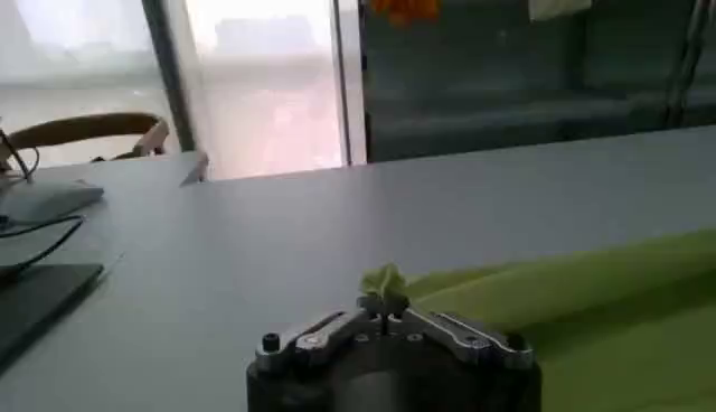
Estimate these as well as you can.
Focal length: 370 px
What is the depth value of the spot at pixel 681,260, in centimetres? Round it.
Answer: 24 cm
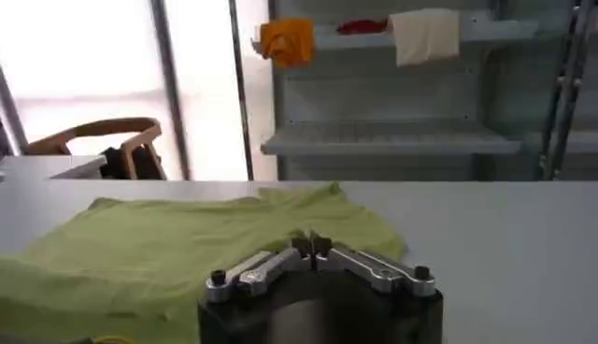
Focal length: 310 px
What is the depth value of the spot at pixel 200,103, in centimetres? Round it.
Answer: 181 cm
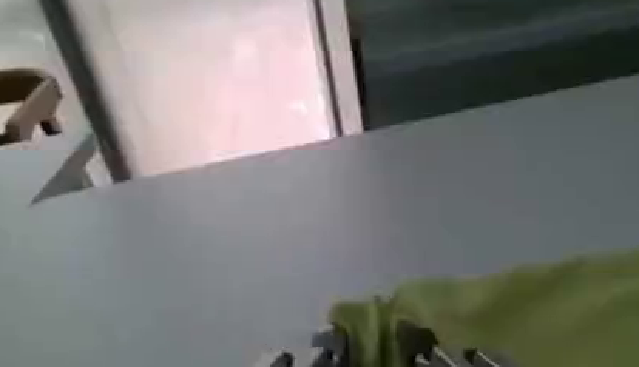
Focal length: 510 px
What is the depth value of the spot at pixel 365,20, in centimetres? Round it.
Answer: 112 cm
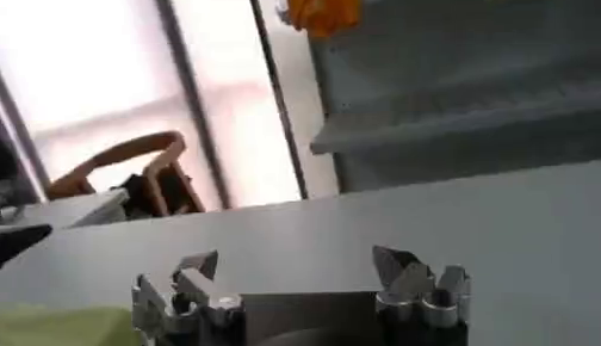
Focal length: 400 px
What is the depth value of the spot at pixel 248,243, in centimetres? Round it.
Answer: 51 cm
